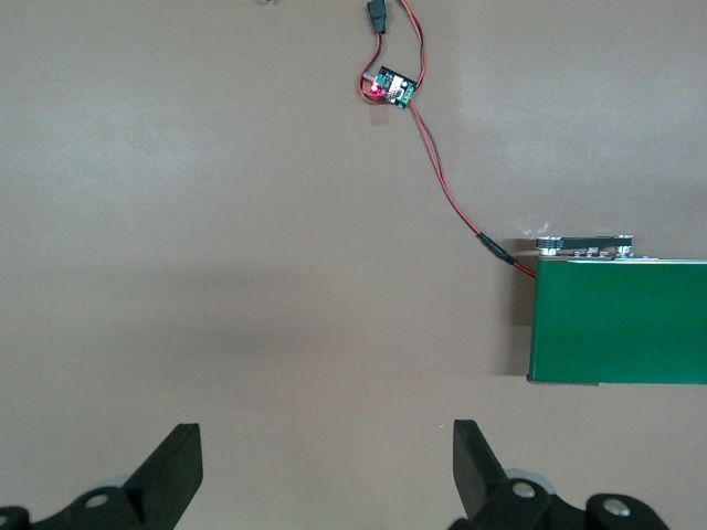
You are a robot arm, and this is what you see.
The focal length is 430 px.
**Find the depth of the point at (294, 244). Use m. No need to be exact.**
0.58

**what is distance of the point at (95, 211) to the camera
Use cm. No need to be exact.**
58

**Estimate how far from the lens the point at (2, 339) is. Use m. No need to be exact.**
0.62

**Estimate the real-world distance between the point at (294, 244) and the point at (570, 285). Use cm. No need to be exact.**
35

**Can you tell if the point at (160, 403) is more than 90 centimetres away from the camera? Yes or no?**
No

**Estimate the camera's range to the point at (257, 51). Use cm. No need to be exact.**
54

